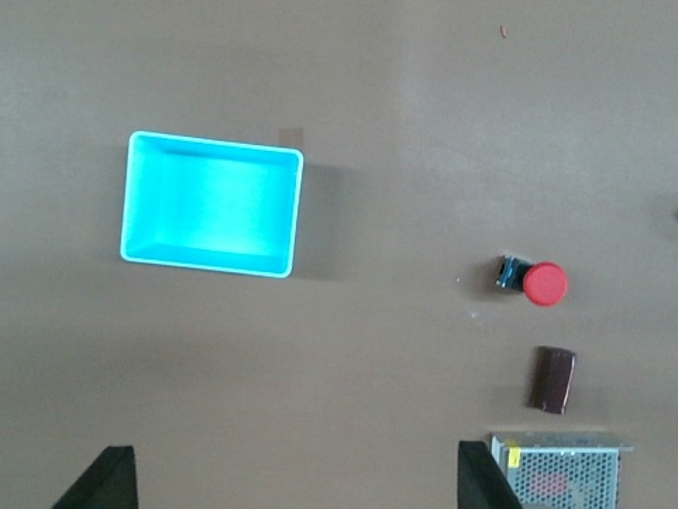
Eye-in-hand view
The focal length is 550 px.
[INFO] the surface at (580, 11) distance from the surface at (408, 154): 8.4 in.
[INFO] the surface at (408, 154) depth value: 20.7 in.
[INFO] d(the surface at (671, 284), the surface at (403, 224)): 11.1 in.
